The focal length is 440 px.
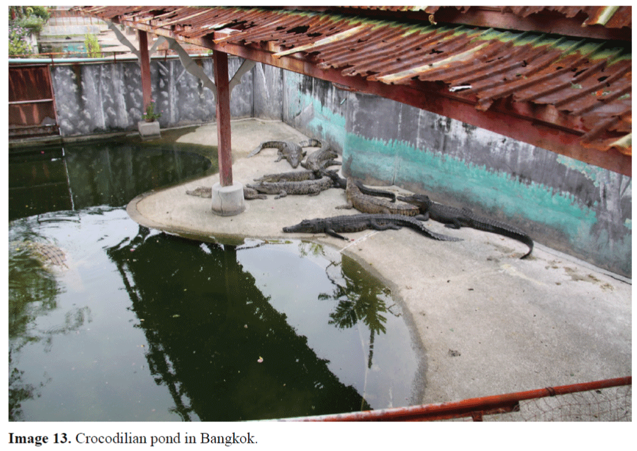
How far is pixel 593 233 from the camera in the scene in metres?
6.55

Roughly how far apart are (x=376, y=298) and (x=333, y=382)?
1574mm

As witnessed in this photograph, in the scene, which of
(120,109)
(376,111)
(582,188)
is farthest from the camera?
(120,109)

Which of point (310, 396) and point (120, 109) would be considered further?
point (120, 109)

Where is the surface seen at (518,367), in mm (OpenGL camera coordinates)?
(2104, -1494, -4625)

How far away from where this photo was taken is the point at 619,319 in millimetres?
5375

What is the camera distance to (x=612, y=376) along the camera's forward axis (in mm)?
4484

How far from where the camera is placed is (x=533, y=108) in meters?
2.57

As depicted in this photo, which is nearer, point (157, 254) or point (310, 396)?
point (310, 396)

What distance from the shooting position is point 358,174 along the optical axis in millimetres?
10023

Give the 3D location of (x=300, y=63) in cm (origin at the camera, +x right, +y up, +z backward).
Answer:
(-18, 161, -439)

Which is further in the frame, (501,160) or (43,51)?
(43,51)

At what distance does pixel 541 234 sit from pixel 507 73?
16.3ft

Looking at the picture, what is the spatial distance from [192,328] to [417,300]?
2.89m

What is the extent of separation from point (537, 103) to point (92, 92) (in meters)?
13.2

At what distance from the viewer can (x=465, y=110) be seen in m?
3.03

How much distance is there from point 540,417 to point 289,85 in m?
12.2

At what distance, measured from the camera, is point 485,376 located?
14.8 ft

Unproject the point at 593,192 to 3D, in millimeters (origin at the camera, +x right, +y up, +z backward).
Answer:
(4056, 488, -6484)

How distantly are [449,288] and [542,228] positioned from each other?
237 cm

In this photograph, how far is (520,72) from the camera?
3.00 m

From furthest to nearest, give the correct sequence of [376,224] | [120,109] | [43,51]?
[43,51] → [120,109] → [376,224]

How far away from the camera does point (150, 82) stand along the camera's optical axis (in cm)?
1285
